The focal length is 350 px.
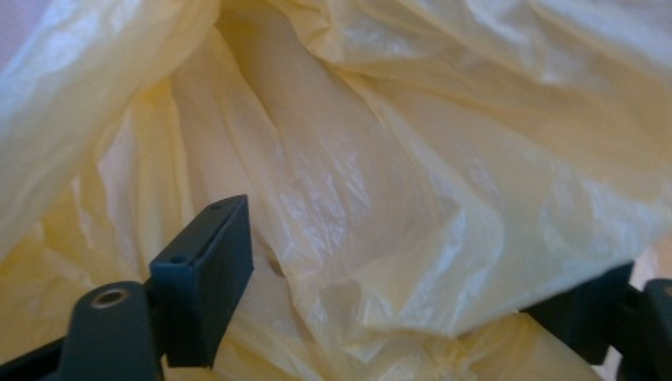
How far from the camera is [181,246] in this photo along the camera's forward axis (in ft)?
0.24

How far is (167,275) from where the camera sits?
6.7 cm

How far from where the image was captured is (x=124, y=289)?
0.07 metres

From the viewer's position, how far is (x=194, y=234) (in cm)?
7.8

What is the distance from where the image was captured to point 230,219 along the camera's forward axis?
8.5cm

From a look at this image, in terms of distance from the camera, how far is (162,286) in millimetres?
67

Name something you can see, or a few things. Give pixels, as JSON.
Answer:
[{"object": "bag", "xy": [395, 199]}]

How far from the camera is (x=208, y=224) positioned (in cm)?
8.2

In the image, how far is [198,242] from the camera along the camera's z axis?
74 millimetres

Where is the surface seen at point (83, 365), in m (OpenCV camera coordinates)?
(-0.036, 0.025, 0.049)

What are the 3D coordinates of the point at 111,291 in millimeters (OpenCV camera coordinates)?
(-42, 19, 65)
